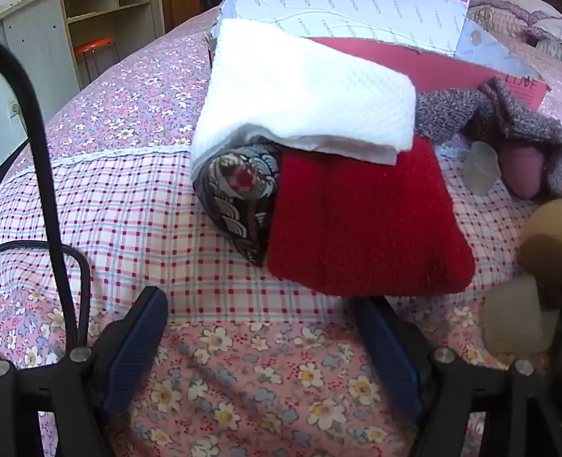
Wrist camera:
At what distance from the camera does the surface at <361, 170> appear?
Approximately 107 mm
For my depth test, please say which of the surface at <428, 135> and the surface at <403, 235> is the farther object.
The surface at <428, 135>
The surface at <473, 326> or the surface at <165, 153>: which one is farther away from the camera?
The surface at <165, 153>
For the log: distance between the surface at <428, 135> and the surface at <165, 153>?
Approximately 145 mm
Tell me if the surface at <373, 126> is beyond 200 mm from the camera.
No
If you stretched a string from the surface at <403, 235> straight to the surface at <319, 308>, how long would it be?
Approximately 41 mm
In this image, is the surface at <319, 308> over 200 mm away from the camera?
No
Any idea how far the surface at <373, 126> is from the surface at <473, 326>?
Approximately 90 mm
